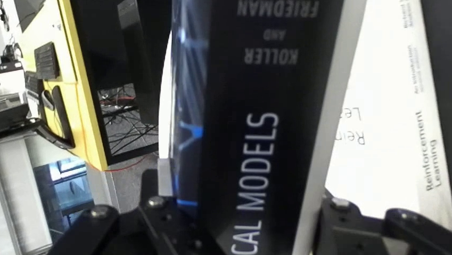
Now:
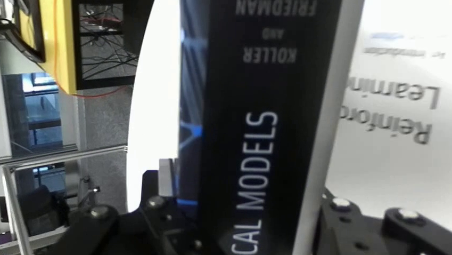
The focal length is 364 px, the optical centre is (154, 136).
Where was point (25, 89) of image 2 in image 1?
[54, 177]
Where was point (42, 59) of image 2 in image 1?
[72, 145]
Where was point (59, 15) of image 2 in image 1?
[82, 105]
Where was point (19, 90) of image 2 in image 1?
[48, 180]
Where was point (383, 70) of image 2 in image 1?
hidden
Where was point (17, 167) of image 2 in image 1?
hidden
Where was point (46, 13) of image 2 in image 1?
[70, 106]
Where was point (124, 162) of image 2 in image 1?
hidden
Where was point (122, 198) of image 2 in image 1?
out of view
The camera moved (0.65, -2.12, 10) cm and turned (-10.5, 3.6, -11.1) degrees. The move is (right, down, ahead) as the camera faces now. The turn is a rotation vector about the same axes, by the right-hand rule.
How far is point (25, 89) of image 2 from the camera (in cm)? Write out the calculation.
Match in image 1: (54, 177)
Lens distortion: small
Corrected for the turn = (54, 177) rotated by (10.5, -3.6, 11.1) degrees = (29, 88)
Disparity in x = 29 − 25 = 4 px, too small to triangulate
Estimated depth ≈ 377.6 cm
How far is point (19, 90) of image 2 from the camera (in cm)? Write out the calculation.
Match in image 1: (48, 180)
Lens distortion: small
Corrected for the turn = (48, 180) rotated by (10.5, -3.6, 11.1) degrees = (23, 90)
Disparity in x = 23 − 19 = 4 px, too small to triangulate
Estimated depth ≈ 375.3 cm
